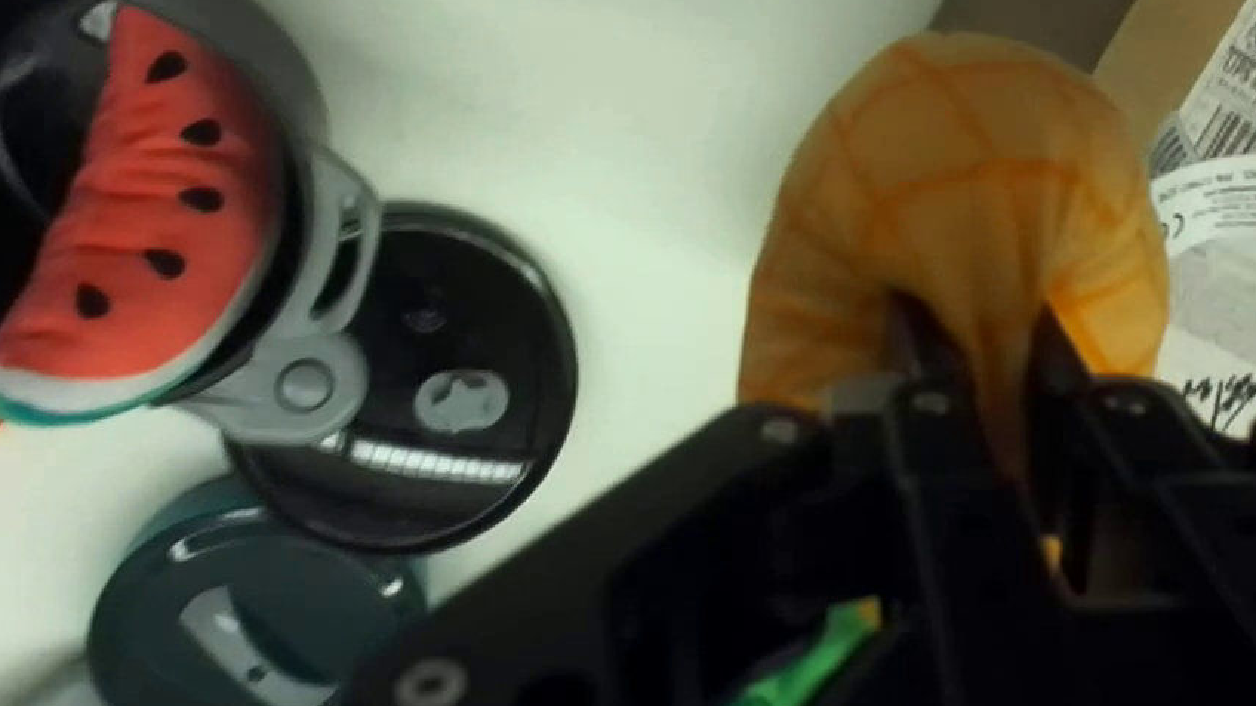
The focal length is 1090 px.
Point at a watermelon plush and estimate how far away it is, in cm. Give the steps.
Position in the image: (166, 227)
Edge pixels: (90, 419), (207, 49)
Apparent size = √((207 - 90)² + (419 - 49)²) = 388 px
Physical size ≈ 10.3 cm
Depth = focal length × physical size / apparent size = 1090 × 10.3 / 388 = 28.9 cm
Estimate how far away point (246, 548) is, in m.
0.375
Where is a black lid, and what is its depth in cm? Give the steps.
Position in the image: (416, 478)
Edge pixels: (328, 540), (525, 253)
Apparent size = √((525 - 328)² + (540 - 253)²) = 348 px
Physical size ≈ 12.0 cm
Depth = focal length × physical size / apparent size = 1090 × 12.0 / 348 = 37.6 cm
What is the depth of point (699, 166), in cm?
40.6
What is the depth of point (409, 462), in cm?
37.9
